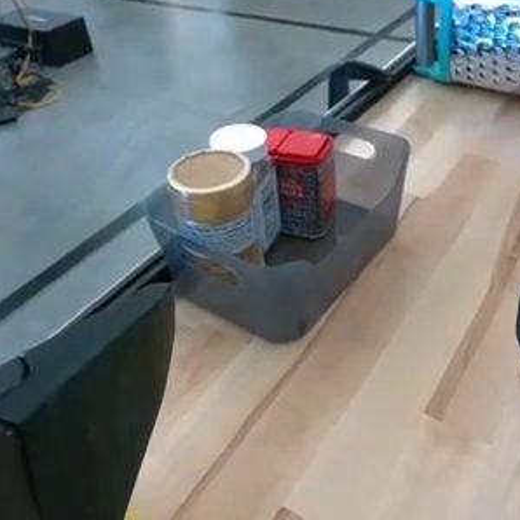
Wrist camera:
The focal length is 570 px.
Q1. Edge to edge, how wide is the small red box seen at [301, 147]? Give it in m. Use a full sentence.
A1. A grasp on the small red box seen at [301, 147] requires a jaw opening of about 0.047 m.

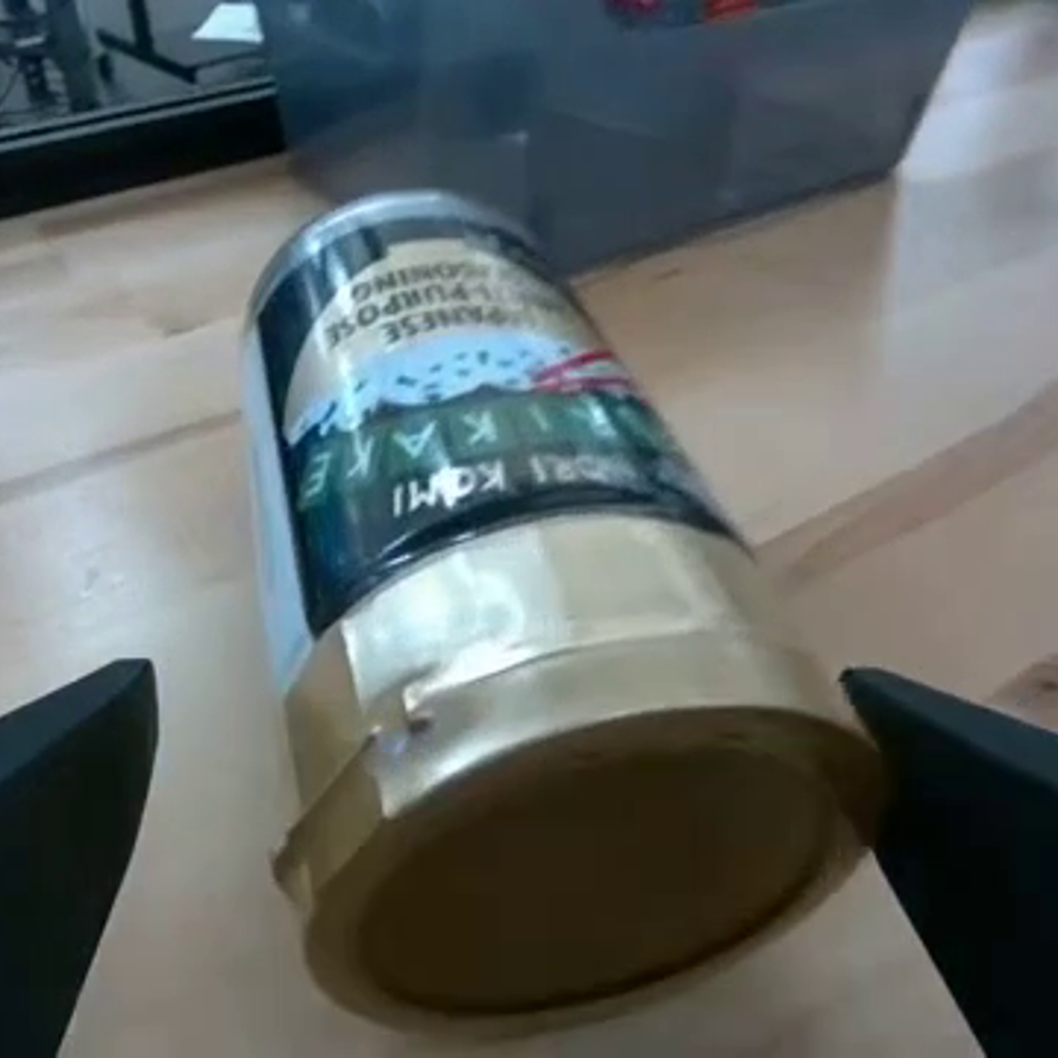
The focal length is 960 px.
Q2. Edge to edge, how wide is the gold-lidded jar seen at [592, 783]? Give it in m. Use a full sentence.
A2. A grasp on the gold-lidded jar seen at [592, 783] requires a jaw opening of about 0.050 m.

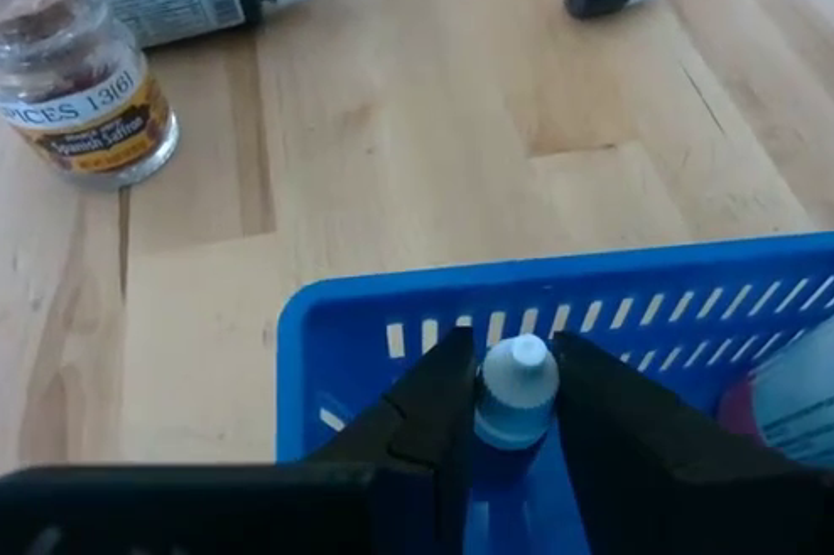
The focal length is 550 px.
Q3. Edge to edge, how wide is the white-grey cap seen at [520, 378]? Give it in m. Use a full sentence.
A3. A grasp on the white-grey cap seen at [520, 378] requires a jaw opening of about 0.012 m.

